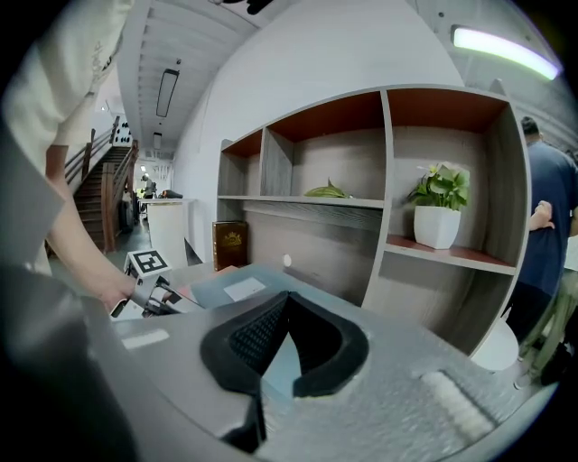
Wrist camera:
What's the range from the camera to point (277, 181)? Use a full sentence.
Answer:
The distance from the camera to point (277, 181) is 40.8 cm.
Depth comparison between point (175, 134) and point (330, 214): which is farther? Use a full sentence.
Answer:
In terms of distance to the camera, between point (175, 134) and point (330, 214) the larger belongs to point (175, 134).
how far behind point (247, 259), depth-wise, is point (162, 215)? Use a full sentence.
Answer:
Subtracting the depth of point (247, 259) from that of point (162, 215) gives 14.1 cm.
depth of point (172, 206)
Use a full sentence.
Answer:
The z-distance from the camera to point (172, 206) is 87.1 cm.
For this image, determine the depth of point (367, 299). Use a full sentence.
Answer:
By my estimate, point (367, 299) is 20.5 cm from the camera.
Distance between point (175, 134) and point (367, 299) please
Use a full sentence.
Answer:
Between point (175, 134) and point (367, 299), the distance is 490.4 cm.
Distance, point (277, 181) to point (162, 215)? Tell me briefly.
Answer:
Straight-line distance, point (277, 181) to point (162, 215): 102.3 cm.
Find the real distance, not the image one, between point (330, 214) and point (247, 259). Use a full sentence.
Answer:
The straight-line distance between point (330, 214) and point (247, 259) is 49.9 cm.
